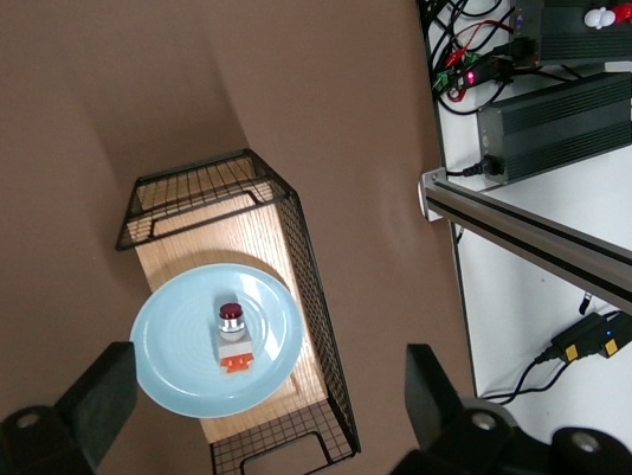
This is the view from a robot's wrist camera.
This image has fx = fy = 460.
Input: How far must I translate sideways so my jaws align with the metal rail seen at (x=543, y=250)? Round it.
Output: That's 26 cm to the right.
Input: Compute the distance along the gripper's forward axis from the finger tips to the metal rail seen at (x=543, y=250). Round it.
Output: The metal rail seen at (x=543, y=250): 31 cm.
